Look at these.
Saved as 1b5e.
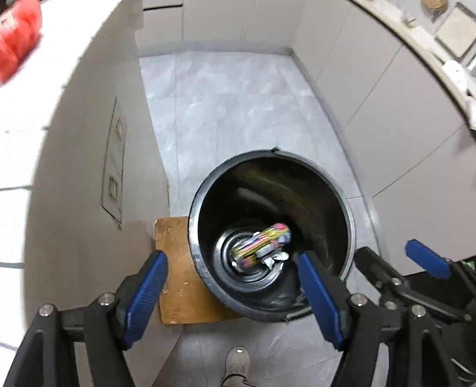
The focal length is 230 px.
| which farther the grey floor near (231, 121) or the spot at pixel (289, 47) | spot at pixel (289, 47) |
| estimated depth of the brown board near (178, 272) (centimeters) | 48 |
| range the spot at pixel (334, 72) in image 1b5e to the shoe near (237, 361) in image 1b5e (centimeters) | 160 |
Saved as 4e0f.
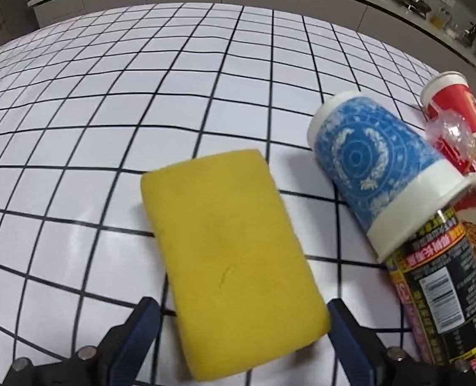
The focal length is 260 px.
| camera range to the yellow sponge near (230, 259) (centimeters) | 11 |
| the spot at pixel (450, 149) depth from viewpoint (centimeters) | 16 |
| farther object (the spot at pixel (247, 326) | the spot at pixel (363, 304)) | spot at pixel (363, 304) |
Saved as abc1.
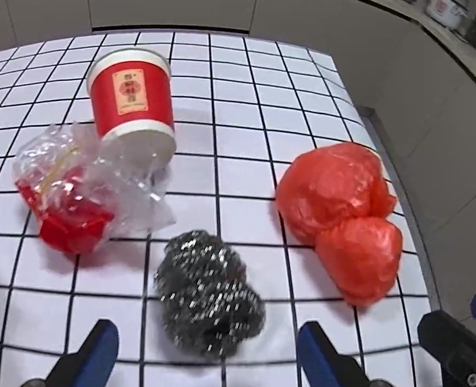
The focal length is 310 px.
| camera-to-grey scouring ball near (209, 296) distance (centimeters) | 13 |
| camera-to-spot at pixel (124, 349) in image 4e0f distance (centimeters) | 7 |
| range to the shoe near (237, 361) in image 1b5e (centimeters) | 73 |
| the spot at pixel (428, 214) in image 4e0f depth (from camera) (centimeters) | 10 |
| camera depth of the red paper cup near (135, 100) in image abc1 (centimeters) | 19 |
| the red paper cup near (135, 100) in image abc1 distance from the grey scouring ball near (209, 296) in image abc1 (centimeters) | 13 |
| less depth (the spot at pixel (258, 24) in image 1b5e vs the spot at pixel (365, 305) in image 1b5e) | spot at pixel (365, 305) in image 1b5e |
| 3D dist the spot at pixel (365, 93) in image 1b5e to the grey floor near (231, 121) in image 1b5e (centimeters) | 77 |
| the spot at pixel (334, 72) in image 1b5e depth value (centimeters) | 114 |
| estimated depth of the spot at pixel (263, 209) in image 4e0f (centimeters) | 12 |
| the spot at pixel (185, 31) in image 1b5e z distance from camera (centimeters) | 129 |
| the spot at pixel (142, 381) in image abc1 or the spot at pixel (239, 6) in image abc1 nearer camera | spot at pixel (142, 381) in image abc1 |
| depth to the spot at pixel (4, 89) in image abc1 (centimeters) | 26 |
